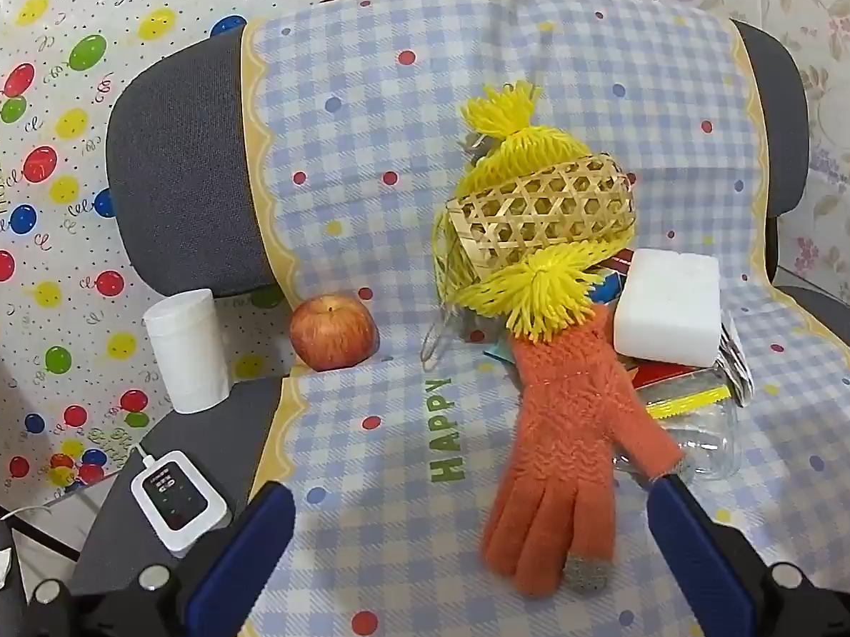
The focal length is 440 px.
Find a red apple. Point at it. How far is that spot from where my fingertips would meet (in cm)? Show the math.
Where the fingertips would meet: at (469, 479), depth ≈ 13.1 cm
Red apple: at (333, 332), depth ≈ 38.5 cm
Forward = object depth - fingertip depth = 38.5 - 13.1 = 25.4 cm
Right of the fingertips ≈ -12.3 cm
Down from the fingertips ≈ -6.4 cm
Straight-line distance = √(forward² + right² + down²) = √(25.4² + (-12.3)² + (-6.4)²) = 28.9 cm
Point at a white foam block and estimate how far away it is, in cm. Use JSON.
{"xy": [668, 314], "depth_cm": 25.3}
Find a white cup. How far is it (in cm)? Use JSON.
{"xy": [186, 350], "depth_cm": 34.6}
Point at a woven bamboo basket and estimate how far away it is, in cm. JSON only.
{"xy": [543, 214], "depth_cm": 30.1}
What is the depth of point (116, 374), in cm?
48.2
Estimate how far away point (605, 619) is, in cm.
19.3
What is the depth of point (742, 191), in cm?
43.2
